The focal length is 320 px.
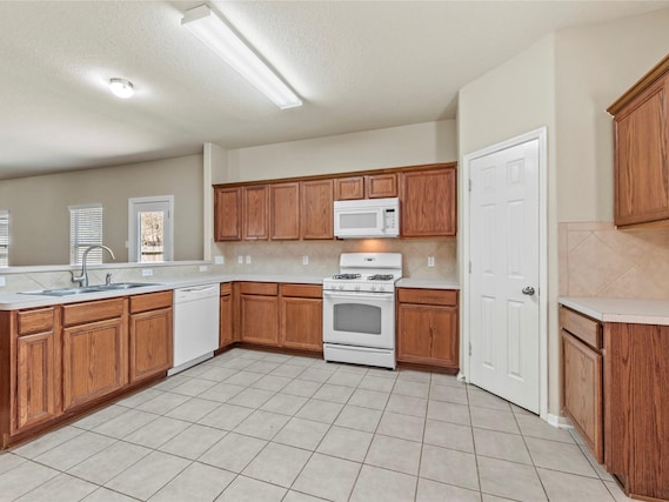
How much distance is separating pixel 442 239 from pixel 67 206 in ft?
21.5

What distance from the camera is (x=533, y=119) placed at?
2361 millimetres

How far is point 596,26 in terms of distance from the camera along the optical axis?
2.17 metres

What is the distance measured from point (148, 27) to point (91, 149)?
3501 mm

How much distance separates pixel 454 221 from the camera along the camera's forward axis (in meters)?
3.34

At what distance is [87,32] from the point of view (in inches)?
85.0

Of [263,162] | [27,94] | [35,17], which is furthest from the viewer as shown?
[263,162]

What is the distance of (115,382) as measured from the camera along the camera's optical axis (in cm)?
254

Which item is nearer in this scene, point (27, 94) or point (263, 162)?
point (27, 94)

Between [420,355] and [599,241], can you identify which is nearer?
[599,241]

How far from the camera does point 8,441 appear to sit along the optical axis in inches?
76.8

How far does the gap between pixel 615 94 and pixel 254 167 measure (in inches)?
157

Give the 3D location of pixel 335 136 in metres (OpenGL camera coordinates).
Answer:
(0.01, 1.51, -4.22)

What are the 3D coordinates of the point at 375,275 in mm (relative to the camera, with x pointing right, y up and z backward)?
(477, -288, -3696)

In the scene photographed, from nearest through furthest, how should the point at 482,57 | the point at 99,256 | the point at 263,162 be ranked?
the point at 482,57, the point at 263,162, the point at 99,256

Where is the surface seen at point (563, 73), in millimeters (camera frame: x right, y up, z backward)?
(1591, 1232, -2213)

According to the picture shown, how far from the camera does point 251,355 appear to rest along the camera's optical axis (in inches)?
148

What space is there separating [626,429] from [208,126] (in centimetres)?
445

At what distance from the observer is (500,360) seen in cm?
262

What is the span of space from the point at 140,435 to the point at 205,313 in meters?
1.50

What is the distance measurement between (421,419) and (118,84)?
3.64m

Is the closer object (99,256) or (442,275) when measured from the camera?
(442,275)

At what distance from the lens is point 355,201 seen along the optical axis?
368cm
